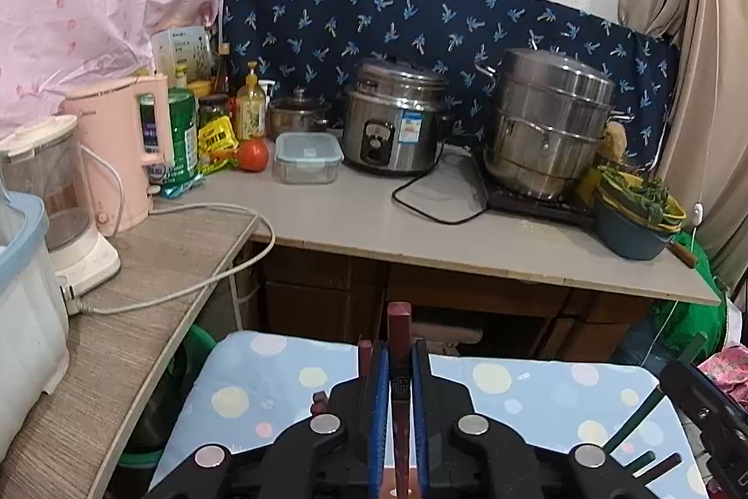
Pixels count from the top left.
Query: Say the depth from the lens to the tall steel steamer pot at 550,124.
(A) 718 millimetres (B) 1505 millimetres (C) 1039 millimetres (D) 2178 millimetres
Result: (A) 718 millimetres
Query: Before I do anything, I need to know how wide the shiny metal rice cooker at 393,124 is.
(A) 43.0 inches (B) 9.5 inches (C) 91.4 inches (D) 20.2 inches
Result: (B) 9.5 inches
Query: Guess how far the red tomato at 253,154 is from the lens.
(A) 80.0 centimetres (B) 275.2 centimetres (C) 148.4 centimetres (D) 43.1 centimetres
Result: (A) 80.0 centimetres
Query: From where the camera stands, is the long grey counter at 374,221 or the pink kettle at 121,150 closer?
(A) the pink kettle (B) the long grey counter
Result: (A) the pink kettle
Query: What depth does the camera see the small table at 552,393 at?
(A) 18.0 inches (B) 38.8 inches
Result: (A) 18.0 inches
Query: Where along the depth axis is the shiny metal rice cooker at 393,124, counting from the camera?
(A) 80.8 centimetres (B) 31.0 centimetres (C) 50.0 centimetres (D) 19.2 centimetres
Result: (A) 80.8 centimetres
